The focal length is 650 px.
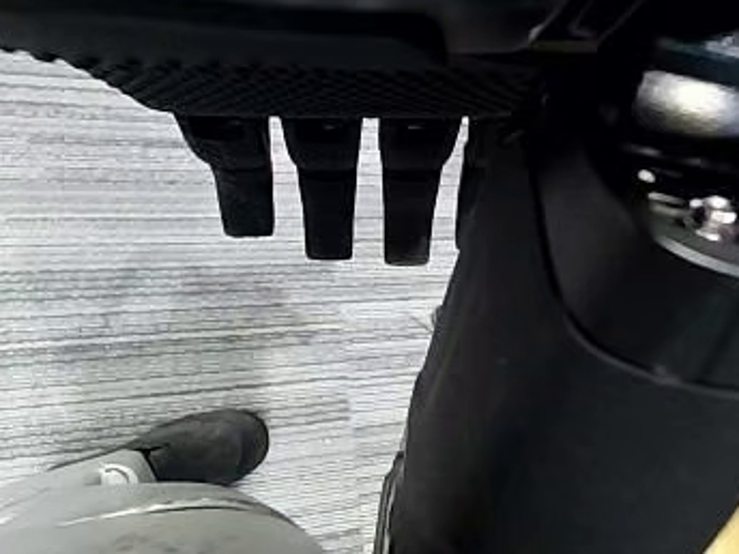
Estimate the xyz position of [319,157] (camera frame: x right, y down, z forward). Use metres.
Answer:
(-0.011, -0.026, 0.142)

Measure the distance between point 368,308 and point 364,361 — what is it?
0.164 ft

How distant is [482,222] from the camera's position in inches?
2.75

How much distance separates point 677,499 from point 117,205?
569 mm

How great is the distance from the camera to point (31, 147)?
1.829 feet

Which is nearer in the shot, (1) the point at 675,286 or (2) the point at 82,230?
(1) the point at 675,286

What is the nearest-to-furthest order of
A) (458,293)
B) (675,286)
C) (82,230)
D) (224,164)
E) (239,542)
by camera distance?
(675,286) → (458,293) → (239,542) → (224,164) → (82,230)

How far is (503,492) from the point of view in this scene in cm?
7.4

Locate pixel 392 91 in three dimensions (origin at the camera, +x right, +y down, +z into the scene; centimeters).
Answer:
(0.3, -2.1, 7.4)

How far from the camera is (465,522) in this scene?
0.081 meters

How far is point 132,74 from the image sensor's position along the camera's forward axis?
0.073m

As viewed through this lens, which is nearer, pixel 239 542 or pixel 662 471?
pixel 662 471

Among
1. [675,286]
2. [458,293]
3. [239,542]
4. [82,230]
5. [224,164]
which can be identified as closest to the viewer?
[675,286]

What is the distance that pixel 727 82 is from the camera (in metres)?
0.060

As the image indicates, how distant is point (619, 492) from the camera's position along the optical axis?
6.7 centimetres

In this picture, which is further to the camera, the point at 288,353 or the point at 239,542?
the point at 288,353

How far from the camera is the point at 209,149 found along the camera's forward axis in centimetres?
12.6

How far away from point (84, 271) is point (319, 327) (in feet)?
0.677

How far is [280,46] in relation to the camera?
0.061 m

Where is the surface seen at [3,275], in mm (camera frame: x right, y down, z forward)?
(-301, -2, 547)

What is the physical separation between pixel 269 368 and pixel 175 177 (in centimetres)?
19.1
